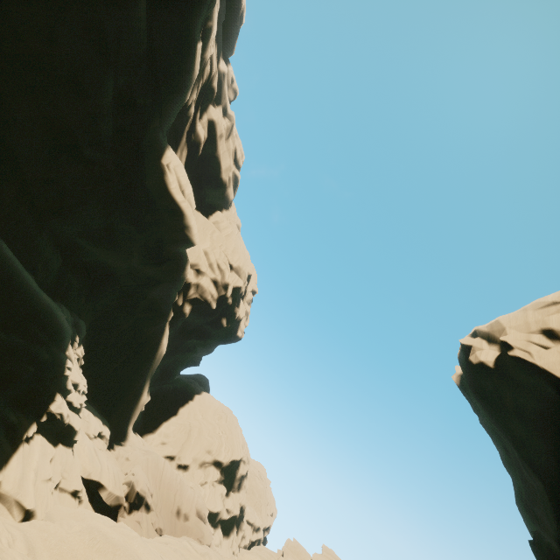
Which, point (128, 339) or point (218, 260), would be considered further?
point (218, 260)

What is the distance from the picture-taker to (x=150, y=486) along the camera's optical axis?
66.9ft

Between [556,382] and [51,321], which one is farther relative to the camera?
[51,321]

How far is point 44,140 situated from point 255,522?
57.5 m

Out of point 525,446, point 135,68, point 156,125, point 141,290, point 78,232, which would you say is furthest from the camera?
point 141,290

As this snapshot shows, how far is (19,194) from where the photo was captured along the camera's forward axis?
557 inches

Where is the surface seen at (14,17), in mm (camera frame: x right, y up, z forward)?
(-11218, 11070, 11828)

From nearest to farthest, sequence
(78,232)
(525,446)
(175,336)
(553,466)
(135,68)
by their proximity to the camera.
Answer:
(553,466)
(525,446)
(135,68)
(78,232)
(175,336)

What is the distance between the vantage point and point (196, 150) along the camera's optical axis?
37688 mm

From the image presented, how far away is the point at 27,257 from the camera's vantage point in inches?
566

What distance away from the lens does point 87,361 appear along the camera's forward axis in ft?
72.3

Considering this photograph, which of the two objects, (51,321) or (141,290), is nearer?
(51,321)

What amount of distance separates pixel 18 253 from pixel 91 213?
16.5 ft

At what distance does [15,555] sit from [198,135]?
41.1 m

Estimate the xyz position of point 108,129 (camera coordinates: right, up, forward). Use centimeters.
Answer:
(-966, 848, 1573)

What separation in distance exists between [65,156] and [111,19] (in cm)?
701

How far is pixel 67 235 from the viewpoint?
18578 millimetres

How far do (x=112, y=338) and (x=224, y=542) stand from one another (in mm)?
32294

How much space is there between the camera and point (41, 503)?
11.1 m

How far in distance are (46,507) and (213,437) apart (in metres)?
26.1

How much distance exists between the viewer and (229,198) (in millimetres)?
50250

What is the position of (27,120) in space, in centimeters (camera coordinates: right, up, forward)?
(-1208, 764, 1340)

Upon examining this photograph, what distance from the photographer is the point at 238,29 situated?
5016cm
